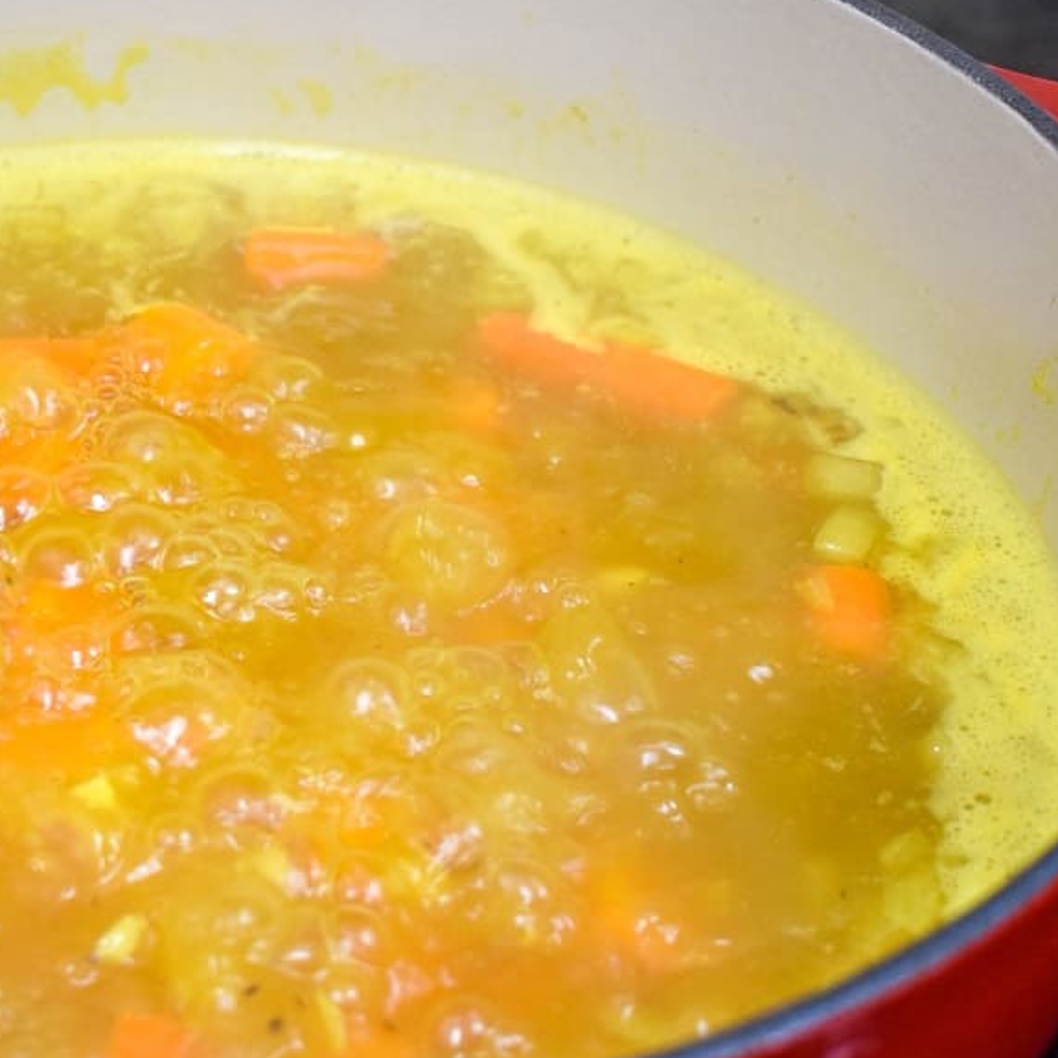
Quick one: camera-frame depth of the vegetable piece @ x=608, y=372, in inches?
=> It's roughly 17.7 in from the lens.
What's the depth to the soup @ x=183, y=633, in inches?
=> Close to 15.7 in.
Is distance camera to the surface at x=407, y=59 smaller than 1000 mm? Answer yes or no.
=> yes
